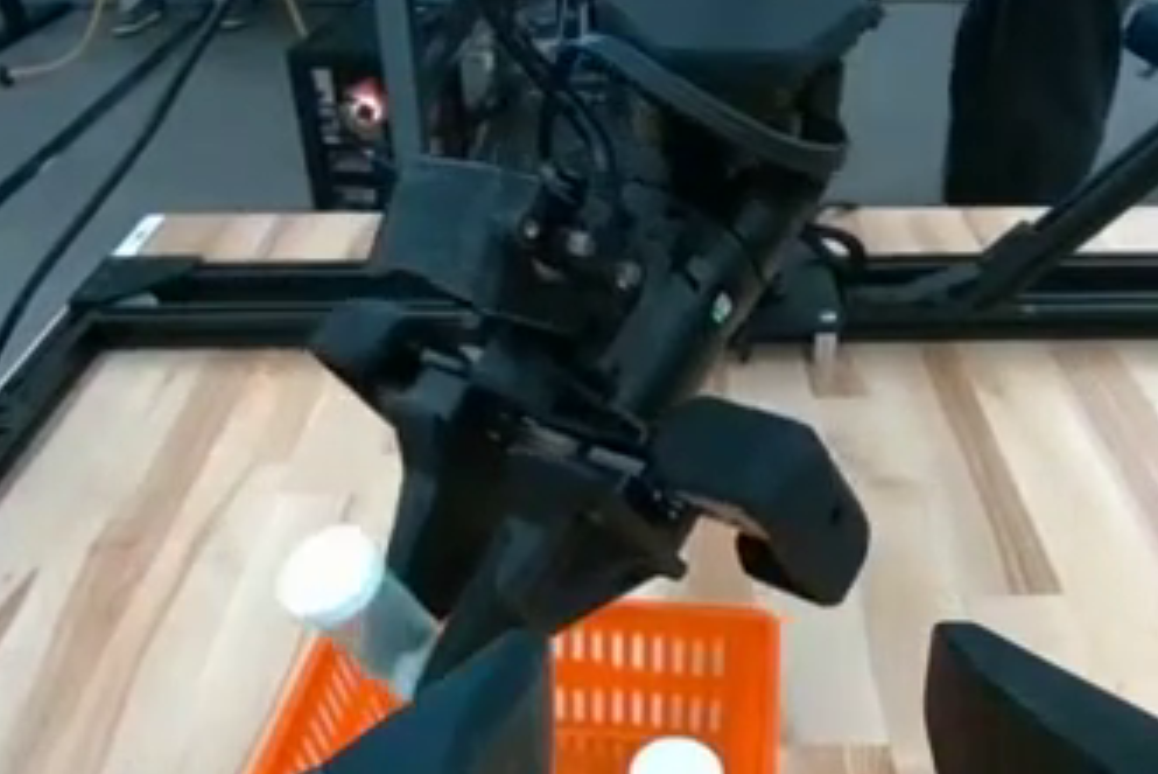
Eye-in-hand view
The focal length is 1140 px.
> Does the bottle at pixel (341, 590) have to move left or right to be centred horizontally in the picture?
Right
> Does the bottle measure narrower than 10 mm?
No
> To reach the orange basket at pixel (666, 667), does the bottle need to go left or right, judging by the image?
Right
